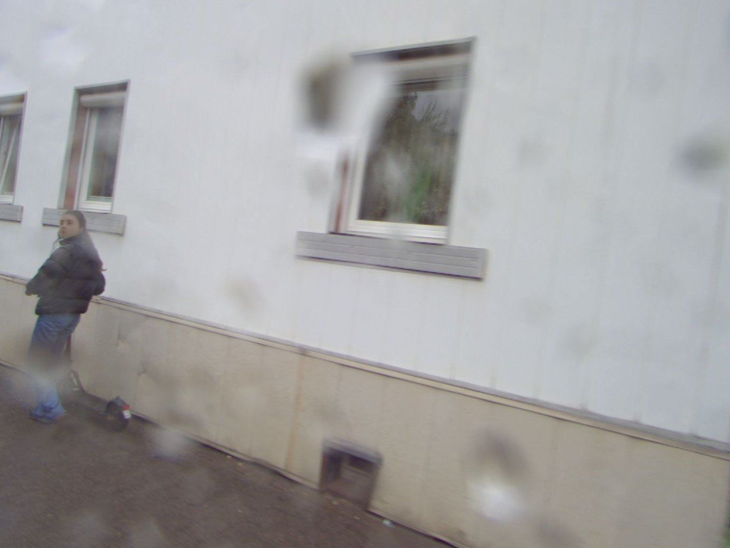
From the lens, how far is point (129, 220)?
4.88 metres

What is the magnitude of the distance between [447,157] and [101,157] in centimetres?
413

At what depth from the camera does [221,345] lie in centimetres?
410

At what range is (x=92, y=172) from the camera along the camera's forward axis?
5690 millimetres

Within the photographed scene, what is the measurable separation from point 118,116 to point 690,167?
5.61 meters

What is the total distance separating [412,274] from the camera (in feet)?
11.2

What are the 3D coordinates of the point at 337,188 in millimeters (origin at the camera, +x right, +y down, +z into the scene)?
(-203, -594, 3780)

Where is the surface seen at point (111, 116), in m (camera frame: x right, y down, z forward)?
(-2.92, -1.73, 5.93)

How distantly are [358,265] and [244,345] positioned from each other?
1134 millimetres

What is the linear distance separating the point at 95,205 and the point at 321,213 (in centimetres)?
306

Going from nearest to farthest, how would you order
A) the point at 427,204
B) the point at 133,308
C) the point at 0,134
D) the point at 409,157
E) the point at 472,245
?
1. the point at 472,245
2. the point at 427,204
3. the point at 409,157
4. the point at 133,308
5. the point at 0,134

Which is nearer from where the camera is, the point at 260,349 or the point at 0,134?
the point at 260,349

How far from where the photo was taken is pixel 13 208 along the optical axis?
5.88 meters

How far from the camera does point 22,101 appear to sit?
6.18 meters

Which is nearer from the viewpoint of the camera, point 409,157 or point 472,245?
point 472,245

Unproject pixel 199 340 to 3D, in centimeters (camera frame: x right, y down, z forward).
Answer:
(-137, 53, 425)

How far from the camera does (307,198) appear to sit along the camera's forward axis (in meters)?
3.90

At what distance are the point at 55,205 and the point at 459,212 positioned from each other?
4517mm

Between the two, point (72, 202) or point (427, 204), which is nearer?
point (427, 204)

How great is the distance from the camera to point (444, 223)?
143 inches

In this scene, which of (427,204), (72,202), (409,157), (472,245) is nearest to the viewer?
(472,245)

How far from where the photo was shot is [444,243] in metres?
3.56

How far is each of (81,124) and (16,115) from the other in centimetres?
150
